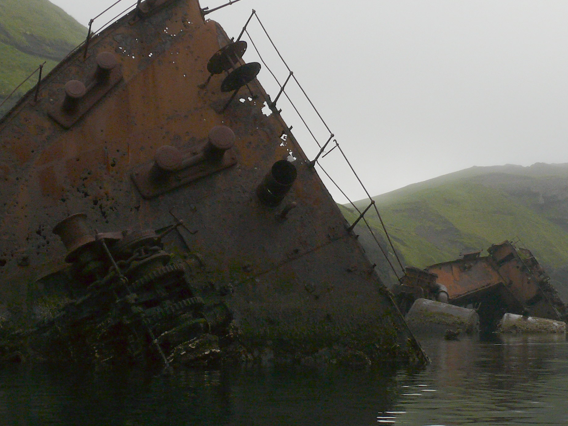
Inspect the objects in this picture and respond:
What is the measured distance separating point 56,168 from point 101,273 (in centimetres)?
214

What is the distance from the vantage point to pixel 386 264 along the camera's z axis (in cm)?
7331

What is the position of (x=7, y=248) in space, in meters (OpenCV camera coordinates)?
(-4.70, 0.60, 13.23)

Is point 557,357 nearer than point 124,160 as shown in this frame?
No

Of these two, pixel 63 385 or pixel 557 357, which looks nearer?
pixel 63 385

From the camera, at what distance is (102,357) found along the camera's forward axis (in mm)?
13505

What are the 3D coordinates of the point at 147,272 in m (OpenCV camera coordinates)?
(-2.23, 0.97, 12.78)

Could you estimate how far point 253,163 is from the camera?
49.5 ft

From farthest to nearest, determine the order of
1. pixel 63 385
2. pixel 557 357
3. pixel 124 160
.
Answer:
pixel 557 357 → pixel 124 160 → pixel 63 385

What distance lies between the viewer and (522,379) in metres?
16.7

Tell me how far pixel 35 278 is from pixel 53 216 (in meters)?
1.11

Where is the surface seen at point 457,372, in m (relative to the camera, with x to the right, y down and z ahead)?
(3.93, 3.62, 18.12)

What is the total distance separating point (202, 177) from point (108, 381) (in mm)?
4118

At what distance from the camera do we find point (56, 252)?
529 inches

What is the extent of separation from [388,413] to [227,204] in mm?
5497

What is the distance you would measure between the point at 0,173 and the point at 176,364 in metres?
4.48

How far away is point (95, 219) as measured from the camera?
13800 millimetres

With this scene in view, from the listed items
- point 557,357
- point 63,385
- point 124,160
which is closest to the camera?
point 63,385

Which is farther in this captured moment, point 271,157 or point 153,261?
point 271,157

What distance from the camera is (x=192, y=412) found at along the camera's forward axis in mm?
9829

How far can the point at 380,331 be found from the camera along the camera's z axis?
15736 millimetres

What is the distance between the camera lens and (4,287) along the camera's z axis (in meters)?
13.2

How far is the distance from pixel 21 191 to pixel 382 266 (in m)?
56.4
